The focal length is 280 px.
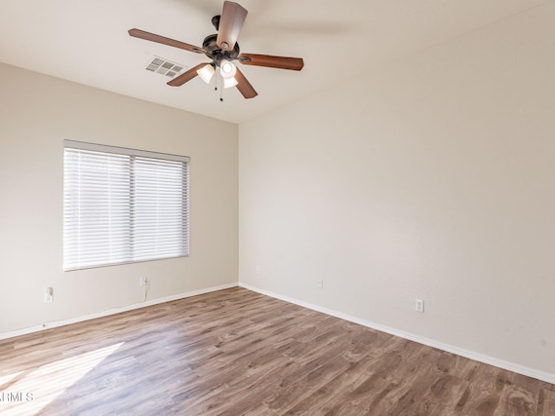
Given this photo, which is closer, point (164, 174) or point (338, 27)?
point (338, 27)

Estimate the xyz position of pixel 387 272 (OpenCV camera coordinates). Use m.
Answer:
(1.18, 0.69, 3.02)

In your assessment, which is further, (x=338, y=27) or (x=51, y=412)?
(x=338, y=27)

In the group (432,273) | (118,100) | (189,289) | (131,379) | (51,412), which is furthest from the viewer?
(189,289)

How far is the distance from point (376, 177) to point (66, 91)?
371 centimetres

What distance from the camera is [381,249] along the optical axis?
10.1 feet

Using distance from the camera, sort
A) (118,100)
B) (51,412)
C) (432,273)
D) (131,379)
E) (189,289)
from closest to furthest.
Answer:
1. (51,412)
2. (131,379)
3. (432,273)
4. (118,100)
5. (189,289)

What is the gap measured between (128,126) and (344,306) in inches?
143

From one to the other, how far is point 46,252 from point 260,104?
3.23 m

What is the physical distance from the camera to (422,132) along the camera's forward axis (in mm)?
2773

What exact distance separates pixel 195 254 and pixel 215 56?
298cm

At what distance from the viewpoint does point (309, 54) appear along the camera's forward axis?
2791 mm

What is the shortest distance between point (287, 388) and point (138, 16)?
3.09 metres

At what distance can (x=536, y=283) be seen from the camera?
7.14 feet

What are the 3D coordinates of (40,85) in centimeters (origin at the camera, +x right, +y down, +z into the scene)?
(-264, -137, 313)

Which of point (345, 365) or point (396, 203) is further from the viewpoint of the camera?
point (396, 203)

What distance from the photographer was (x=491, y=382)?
6.97ft

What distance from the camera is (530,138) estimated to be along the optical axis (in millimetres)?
2196

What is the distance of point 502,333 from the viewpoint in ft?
7.61

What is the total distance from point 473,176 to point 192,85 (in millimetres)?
3142

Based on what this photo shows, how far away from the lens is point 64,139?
3274mm

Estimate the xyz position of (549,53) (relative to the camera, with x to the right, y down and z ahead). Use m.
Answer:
(2.04, -1.16, 2.12)

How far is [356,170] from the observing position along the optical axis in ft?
10.9
